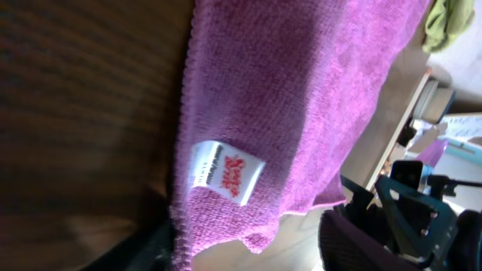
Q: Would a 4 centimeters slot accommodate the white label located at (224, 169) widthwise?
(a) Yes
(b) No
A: (a)
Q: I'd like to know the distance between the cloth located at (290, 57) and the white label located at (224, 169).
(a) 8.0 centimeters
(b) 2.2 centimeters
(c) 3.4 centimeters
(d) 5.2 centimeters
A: (d)
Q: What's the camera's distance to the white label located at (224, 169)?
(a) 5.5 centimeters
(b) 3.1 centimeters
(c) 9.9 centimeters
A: (c)
